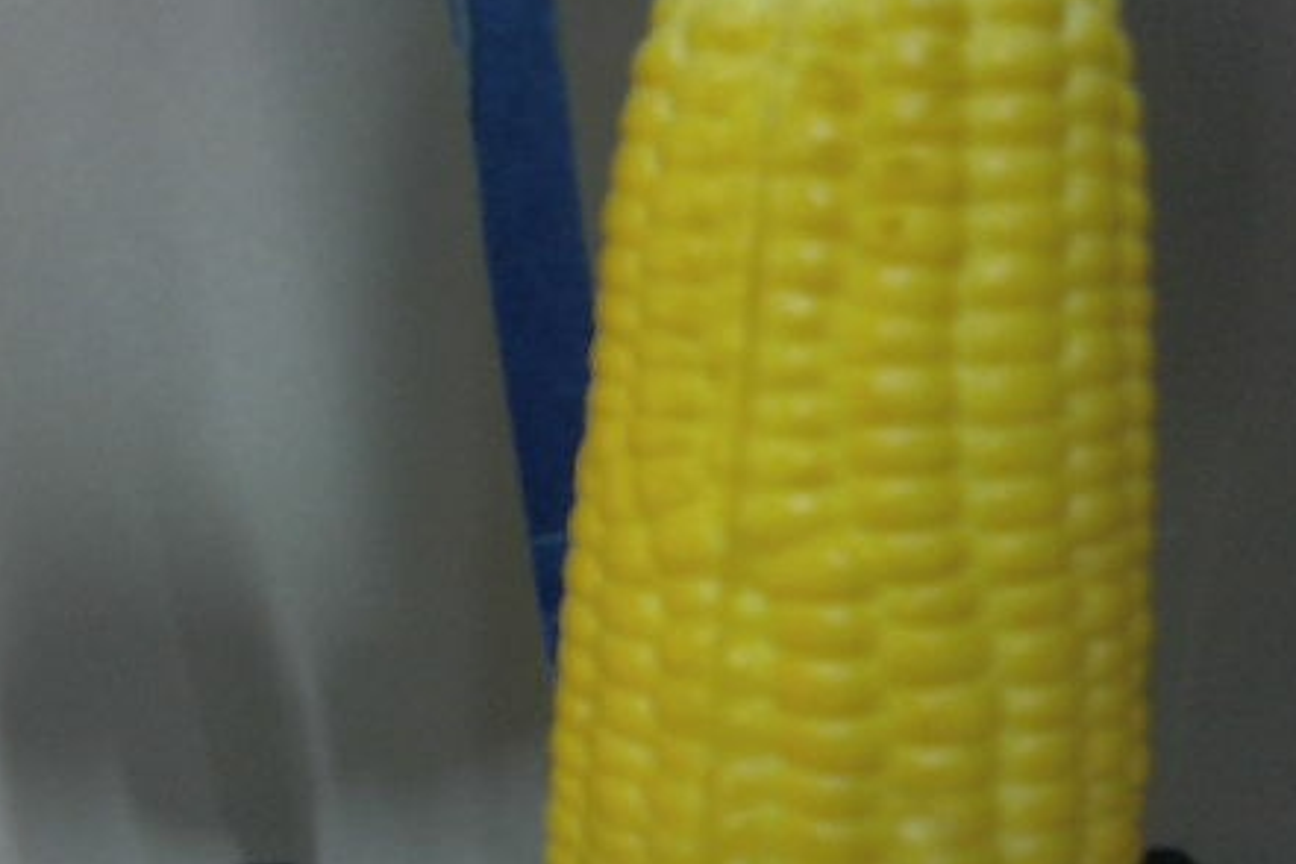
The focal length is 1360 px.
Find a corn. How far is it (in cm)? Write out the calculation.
Pixel: (865, 521)
Endpoints: (589, 394), (1153, 408)
Size in the image = sqrt((1153 - 589)^2 + (408 - 394)^2) = 564 px
True size ≈ 4.4 cm
Distance from the camera = focal length * true size / size in the image = 1360 * 4.4 / 564 = 10.6 cm
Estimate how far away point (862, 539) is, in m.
0.099
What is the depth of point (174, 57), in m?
0.133
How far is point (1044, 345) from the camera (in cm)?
9.9
